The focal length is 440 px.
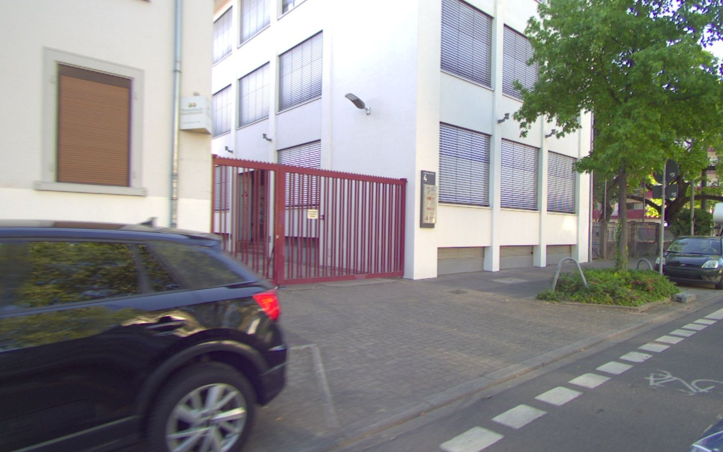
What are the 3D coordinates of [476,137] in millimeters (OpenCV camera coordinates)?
(3632, -2670, 13732)

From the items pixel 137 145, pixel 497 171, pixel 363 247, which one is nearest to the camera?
pixel 137 145

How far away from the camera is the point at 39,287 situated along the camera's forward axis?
2126mm

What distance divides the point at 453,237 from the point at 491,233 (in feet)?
6.35

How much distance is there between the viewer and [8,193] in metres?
6.29

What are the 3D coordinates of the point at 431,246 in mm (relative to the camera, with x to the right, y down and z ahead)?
(1959, 566, 12157)

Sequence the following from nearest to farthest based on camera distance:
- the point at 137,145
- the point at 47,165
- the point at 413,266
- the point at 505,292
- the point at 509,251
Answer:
the point at 47,165 → the point at 137,145 → the point at 505,292 → the point at 413,266 → the point at 509,251

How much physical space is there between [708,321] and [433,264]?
6.16 meters

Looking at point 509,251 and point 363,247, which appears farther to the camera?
point 509,251

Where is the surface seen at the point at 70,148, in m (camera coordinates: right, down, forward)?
(-4.56, -1.16, 6.79)

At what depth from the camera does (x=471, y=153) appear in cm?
1356

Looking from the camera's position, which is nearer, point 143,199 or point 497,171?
point 143,199

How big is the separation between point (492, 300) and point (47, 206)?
26.2 feet

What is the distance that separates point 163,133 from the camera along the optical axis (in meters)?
7.63

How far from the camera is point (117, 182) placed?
23.6 ft

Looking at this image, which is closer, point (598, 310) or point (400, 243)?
point (598, 310)

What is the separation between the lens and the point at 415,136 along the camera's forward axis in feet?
38.7

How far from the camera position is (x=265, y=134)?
57.9ft

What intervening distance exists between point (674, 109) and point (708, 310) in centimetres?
425

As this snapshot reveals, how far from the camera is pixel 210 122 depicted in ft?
26.3

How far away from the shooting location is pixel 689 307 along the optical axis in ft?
29.2

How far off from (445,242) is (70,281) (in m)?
10.7

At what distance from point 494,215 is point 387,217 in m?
4.51
